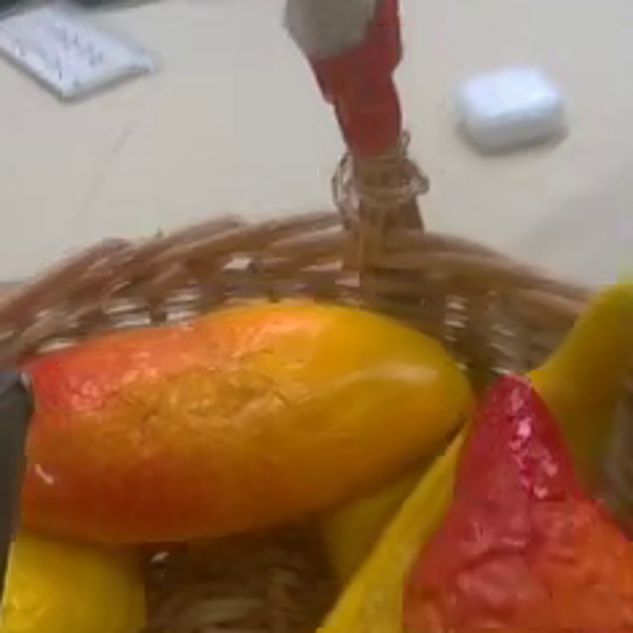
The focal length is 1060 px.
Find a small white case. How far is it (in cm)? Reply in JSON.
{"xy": [508, 111], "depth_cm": 51.1}
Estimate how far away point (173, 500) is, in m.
0.235
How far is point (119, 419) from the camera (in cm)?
23.4
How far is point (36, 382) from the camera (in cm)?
24.4
